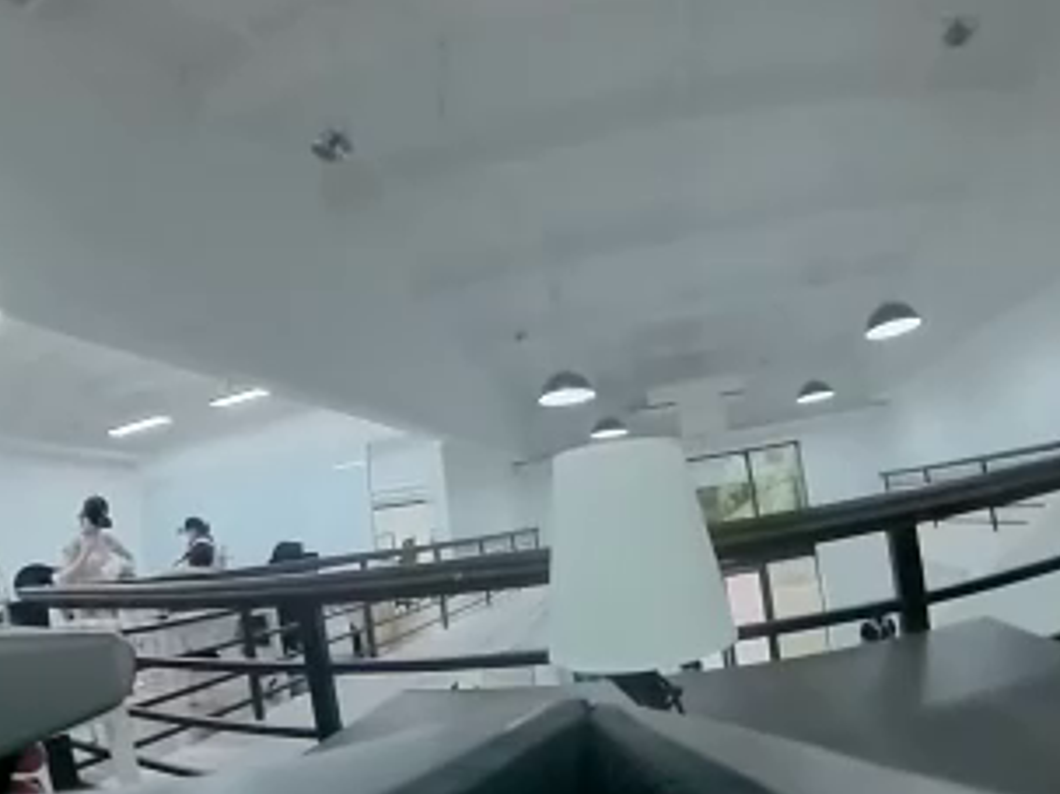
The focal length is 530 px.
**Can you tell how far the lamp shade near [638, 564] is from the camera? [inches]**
15.1 in, roughly.

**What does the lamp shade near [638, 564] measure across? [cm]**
Approximately 12.6 cm.

